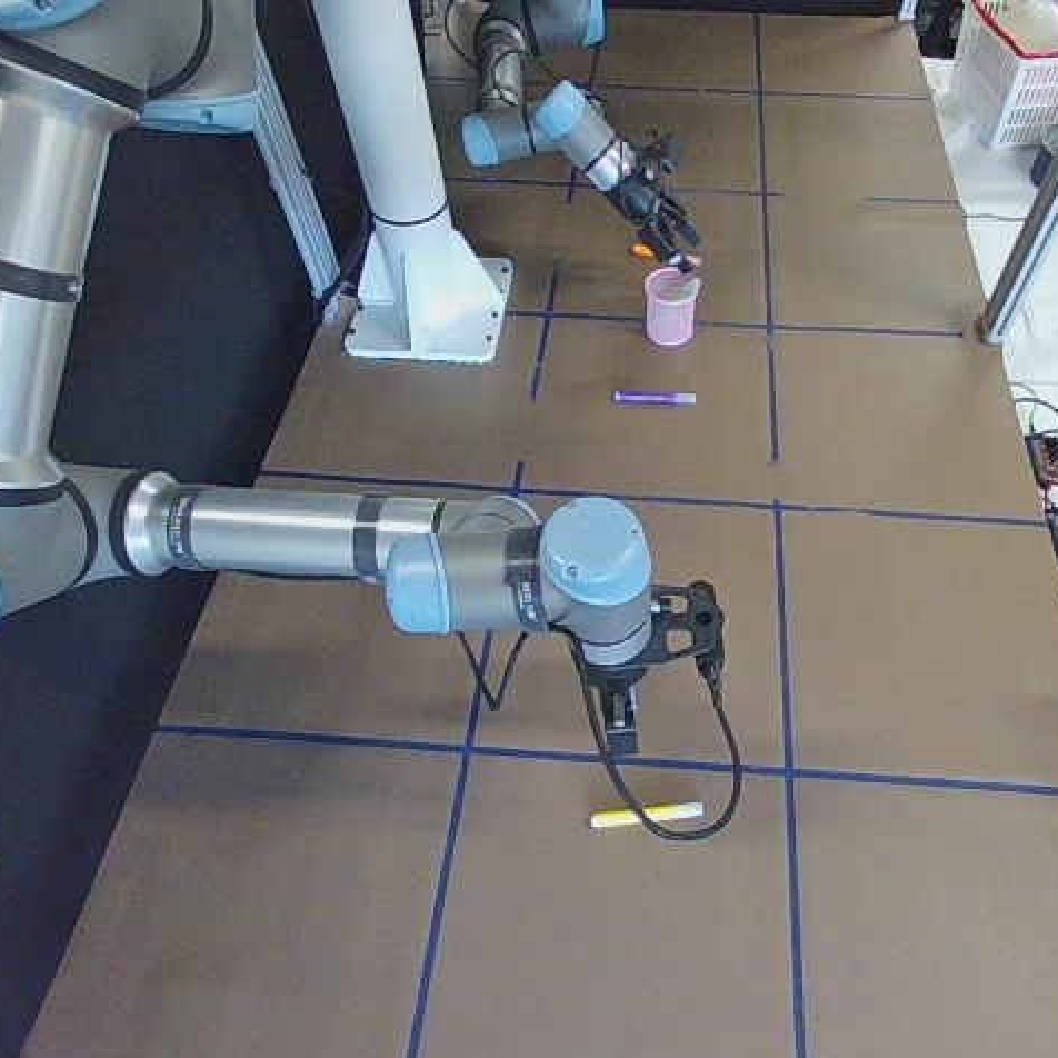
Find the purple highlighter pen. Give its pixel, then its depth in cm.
(623, 394), 136.0 cm
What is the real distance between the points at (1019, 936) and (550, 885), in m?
0.521
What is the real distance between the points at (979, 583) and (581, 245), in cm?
95.7
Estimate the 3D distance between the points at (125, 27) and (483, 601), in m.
0.446
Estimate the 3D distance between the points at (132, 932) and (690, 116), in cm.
181.1
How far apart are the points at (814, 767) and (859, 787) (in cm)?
5.6
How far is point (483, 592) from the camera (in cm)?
59.3
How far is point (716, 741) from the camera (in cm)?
103.1
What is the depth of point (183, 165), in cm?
114.0
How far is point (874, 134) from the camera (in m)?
1.829
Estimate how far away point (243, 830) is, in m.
0.967
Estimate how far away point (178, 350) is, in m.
1.172
